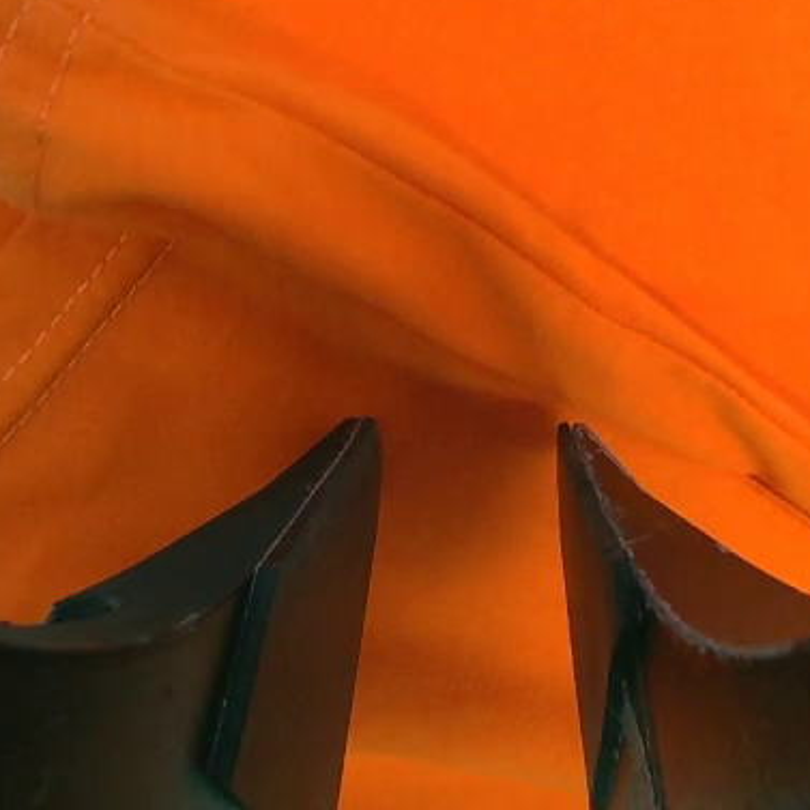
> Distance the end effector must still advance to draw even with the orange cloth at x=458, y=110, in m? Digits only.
0.04
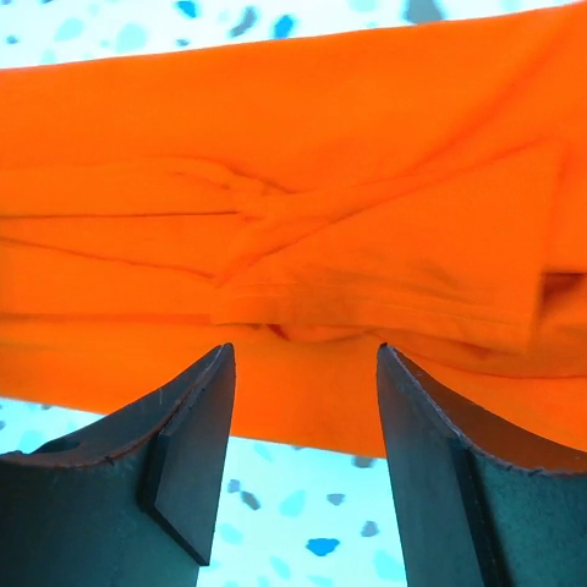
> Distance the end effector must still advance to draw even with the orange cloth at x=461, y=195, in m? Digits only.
0.09
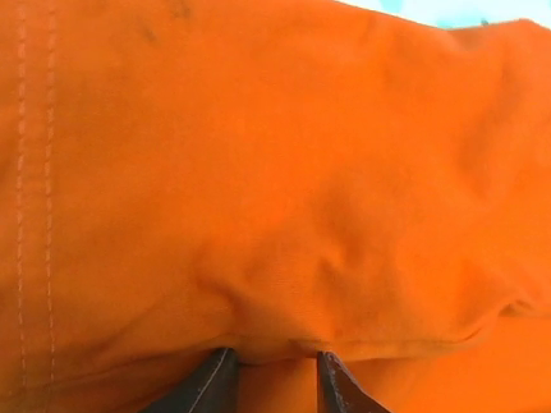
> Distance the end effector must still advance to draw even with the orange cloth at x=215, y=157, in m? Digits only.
0.03
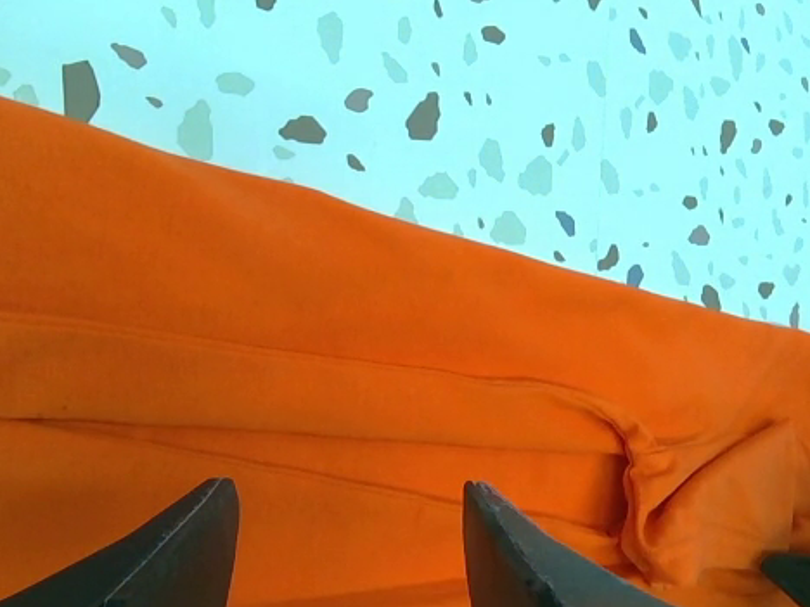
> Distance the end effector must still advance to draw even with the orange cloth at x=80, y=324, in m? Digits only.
0.07
